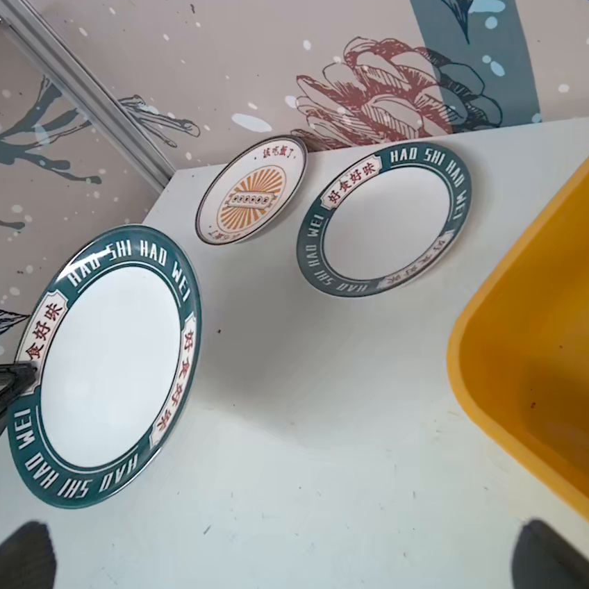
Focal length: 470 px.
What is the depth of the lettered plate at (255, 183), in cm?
60.2
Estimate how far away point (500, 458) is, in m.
0.294
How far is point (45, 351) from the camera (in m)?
0.358
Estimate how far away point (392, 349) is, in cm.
38.2
